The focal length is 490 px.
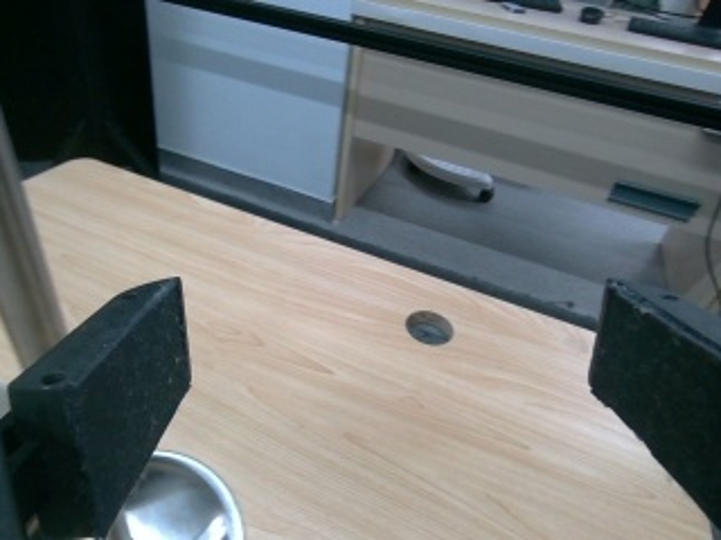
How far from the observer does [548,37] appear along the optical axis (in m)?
1.191

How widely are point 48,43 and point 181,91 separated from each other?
1.503 ft

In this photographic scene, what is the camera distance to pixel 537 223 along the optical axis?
193.1 centimetres

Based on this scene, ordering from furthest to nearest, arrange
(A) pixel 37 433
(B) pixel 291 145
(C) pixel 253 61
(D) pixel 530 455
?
(B) pixel 291 145 > (C) pixel 253 61 > (D) pixel 530 455 > (A) pixel 37 433

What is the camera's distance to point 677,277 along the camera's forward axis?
1.629 metres

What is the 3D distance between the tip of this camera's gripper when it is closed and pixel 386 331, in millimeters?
382

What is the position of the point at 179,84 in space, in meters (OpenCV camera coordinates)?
(-0.620, -0.636, 1.654)

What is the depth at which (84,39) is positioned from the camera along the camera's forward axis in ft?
4.407

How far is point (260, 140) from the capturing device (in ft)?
5.448

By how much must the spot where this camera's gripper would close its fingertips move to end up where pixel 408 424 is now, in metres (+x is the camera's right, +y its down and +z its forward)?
(0.034, 0.122, 0.295)

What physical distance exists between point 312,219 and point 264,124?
14.11 inches

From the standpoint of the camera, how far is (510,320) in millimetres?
529

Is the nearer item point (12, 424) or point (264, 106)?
point (12, 424)

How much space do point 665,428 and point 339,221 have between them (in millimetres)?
1697

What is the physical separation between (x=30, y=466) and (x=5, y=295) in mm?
128

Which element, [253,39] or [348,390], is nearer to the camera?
[348,390]

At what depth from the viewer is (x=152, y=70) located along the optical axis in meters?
1.544

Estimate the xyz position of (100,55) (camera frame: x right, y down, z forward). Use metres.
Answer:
(-0.771, -0.638, 1.422)

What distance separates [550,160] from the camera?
4.512ft

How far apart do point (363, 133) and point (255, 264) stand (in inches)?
42.88

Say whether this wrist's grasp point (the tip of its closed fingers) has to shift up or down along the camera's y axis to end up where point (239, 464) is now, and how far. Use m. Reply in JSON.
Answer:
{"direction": "down", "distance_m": 0.138}

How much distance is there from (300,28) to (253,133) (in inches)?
24.42

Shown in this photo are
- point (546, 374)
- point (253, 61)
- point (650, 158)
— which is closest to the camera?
point (546, 374)

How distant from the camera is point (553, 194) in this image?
2.145 m

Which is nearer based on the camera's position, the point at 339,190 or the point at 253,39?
the point at 253,39

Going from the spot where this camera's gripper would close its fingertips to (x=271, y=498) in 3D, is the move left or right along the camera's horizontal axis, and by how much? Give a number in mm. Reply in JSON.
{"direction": "left", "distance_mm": 69}

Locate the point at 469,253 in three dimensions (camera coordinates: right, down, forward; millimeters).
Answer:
(379, -59, 1714)
